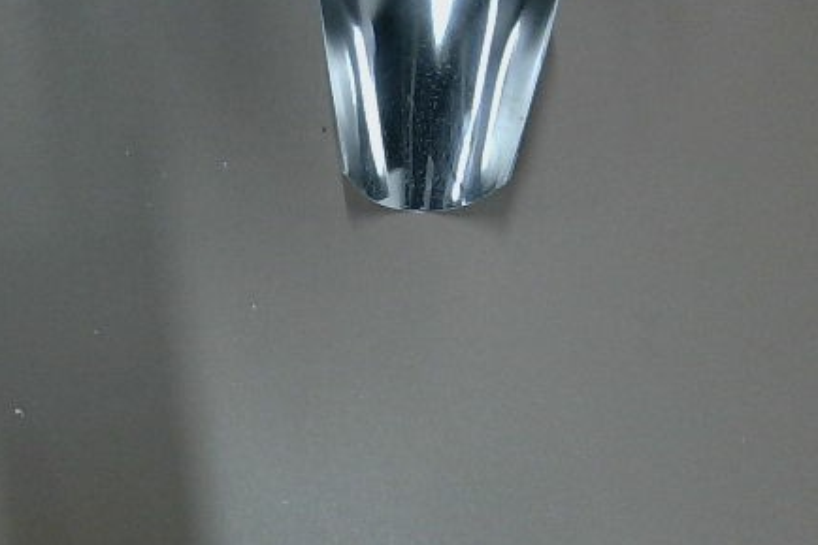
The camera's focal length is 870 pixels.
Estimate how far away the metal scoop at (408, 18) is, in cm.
35.2
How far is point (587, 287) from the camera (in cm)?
37.6
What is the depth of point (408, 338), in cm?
37.9
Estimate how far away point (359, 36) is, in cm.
35.9
